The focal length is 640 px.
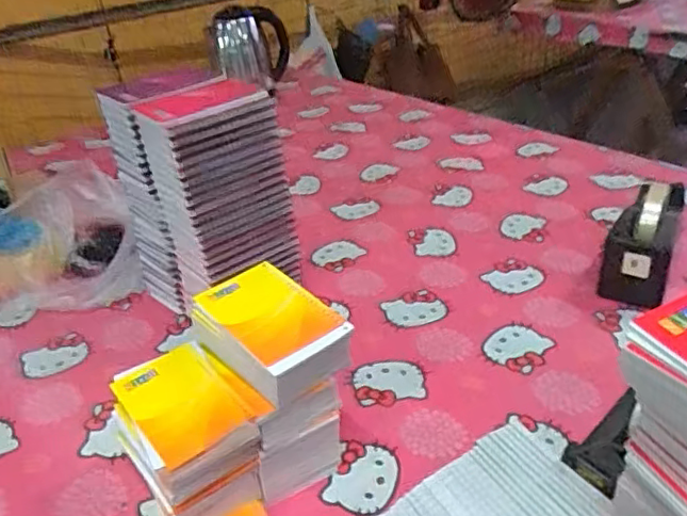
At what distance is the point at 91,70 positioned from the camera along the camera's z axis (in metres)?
1.609

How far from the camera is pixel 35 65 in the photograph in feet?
4.841

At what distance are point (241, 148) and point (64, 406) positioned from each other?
350 mm

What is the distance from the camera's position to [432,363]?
74.7 centimetres

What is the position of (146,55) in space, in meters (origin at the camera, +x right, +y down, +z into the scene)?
(-0.501, -0.514, 1.654)

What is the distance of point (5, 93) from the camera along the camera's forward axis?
152.3cm

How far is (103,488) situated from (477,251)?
577mm

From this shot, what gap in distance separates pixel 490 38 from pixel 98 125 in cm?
154.6

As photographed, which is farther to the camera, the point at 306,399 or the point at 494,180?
the point at 494,180

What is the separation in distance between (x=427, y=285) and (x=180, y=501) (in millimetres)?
457

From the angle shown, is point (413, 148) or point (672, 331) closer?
point (672, 331)

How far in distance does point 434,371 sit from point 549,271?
25.7 cm

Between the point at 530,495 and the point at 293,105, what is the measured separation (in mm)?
1190

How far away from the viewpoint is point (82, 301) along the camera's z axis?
0.901 m

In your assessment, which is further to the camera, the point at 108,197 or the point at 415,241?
the point at 108,197

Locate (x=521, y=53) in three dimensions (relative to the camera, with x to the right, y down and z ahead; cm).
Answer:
(72.7, -83.3, 261.3)

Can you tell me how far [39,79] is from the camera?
1.503 m

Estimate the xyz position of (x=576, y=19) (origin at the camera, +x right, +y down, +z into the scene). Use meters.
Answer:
(0.795, -0.811, 2.177)

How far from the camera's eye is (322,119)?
4.977ft

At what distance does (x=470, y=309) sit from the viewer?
82.8 cm

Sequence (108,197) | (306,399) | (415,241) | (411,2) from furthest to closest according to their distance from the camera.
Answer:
(411,2)
(108,197)
(415,241)
(306,399)

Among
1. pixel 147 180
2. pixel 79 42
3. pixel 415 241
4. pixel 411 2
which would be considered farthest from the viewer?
pixel 411 2

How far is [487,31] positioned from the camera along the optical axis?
2.424 meters
